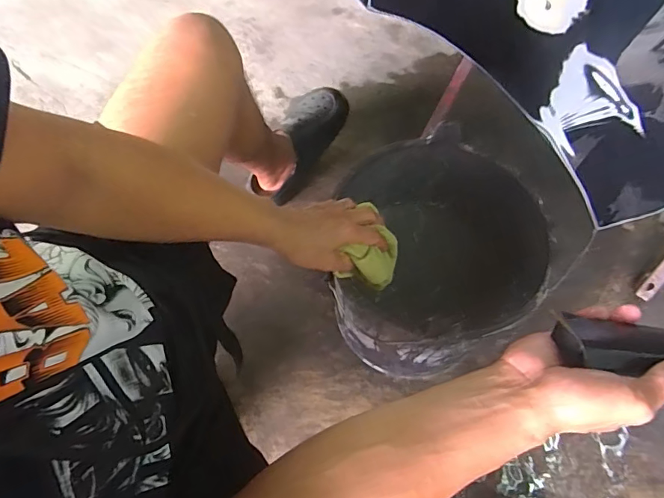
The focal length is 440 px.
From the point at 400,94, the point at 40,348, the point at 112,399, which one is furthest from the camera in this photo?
the point at 400,94

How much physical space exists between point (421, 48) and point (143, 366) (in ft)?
3.62

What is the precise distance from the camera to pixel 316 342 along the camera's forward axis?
796 millimetres

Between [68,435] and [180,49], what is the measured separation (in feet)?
1.31

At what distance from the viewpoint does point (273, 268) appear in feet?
2.86

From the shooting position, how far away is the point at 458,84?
898 mm

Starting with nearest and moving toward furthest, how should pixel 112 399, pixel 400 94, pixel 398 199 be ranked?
pixel 112 399
pixel 398 199
pixel 400 94

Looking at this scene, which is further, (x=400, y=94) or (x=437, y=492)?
(x=400, y=94)

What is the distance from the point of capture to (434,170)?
719mm

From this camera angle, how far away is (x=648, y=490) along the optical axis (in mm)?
688

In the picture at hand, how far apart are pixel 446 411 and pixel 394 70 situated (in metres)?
0.98

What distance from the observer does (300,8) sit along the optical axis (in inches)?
47.55

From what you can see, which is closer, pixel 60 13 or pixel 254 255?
pixel 254 255

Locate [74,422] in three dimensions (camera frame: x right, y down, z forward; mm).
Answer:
(-143, 96, 246)

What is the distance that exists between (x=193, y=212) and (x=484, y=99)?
855 mm

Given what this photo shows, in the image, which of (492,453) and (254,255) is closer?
(492,453)

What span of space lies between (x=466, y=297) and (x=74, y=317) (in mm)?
549

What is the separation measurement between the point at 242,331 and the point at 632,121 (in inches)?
25.90

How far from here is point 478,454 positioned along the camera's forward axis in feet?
1.01

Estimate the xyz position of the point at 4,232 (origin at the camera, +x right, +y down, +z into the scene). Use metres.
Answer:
(-0.195, -0.010, 0.264)

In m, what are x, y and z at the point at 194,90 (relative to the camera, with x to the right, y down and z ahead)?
(-0.147, -0.169, 0.475)

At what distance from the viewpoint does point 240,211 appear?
422mm

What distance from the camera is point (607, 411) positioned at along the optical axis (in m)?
0.30
